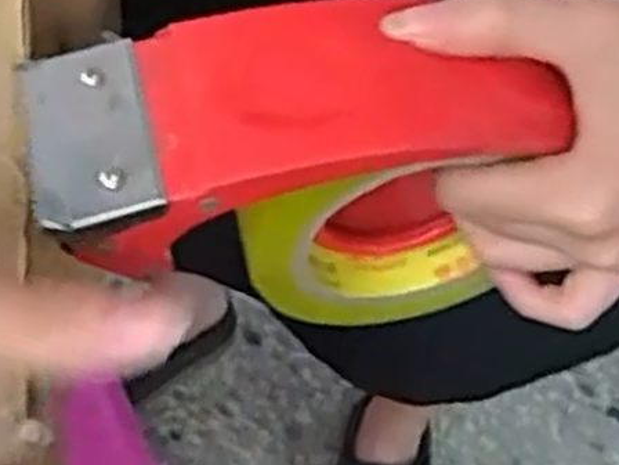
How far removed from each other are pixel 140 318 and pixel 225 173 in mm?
58

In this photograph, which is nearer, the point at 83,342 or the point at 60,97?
the point at 83,342

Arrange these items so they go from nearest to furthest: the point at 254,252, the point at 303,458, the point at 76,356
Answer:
the point at 76,356 → the point at 254,252 → the point at 303,458

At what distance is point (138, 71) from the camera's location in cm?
30.0

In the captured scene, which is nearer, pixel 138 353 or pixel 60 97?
pixel 138 353

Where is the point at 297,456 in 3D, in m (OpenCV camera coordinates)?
(-0.012, 0.218, 1.063)

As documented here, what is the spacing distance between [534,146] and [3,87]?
15.3cm

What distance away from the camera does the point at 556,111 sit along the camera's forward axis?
0.307m

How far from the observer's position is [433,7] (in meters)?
0.306

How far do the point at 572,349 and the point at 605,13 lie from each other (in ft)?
1.668

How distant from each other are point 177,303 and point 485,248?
0.457 feet

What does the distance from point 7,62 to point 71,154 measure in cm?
4.1

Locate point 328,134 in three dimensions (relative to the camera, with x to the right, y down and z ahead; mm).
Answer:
(5, -27, 292)

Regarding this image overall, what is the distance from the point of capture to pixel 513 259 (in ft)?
1.151

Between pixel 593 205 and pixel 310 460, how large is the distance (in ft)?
2.619

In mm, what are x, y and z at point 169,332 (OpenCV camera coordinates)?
(-31, 22, 236)

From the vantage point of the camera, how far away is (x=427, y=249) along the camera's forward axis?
0.383m

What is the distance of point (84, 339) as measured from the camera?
23.2 cm

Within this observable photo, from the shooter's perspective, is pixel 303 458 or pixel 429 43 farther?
pixel 303 458

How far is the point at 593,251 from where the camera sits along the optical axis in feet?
1.035

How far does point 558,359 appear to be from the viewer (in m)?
0.786

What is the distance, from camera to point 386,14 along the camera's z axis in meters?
0.313

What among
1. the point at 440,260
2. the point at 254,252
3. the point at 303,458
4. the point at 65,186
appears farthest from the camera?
the point at 303,458
